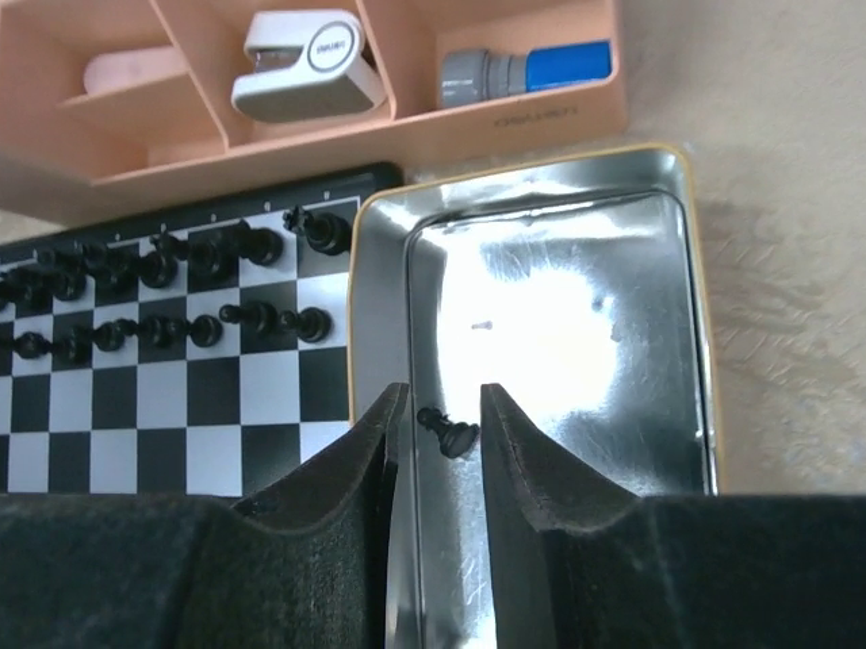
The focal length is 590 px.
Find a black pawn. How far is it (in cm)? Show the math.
Pixel: (310, 323)
Edge pixels: (281, 329), (331, 321)
Apparent span = √((331 − 281)² + (329 − 321)²) = 51 px
Actual span ≈ 2.2 cm
Distance = focal length × actual span ÷ apparent span = 590 × 2.2 ÷ 51 = 25.5 cm
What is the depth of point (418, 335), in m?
0.25
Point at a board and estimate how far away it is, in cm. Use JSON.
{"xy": [183, 418], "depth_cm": 27.6}
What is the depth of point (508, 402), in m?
0.12
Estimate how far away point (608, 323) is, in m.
0.22
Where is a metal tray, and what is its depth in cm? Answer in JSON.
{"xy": [525, 291], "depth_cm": 23.7}
